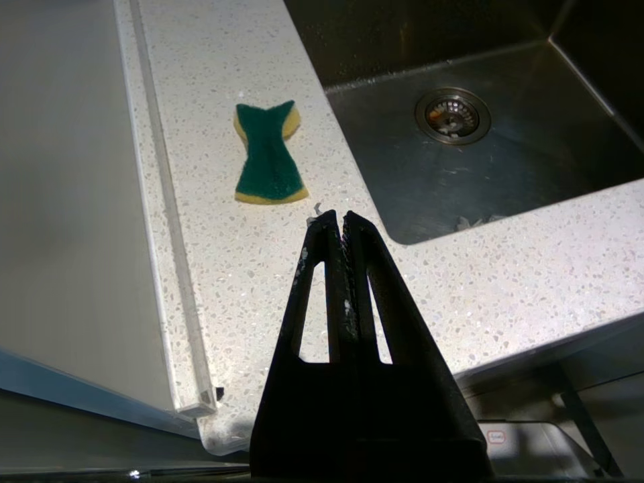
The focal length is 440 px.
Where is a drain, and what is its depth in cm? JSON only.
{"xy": [453, 115], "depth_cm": 66.9}
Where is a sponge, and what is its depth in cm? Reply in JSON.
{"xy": [271, 185], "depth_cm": 32.1}
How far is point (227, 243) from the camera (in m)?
0.308
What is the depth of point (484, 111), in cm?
67.2
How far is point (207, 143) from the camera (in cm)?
34.7
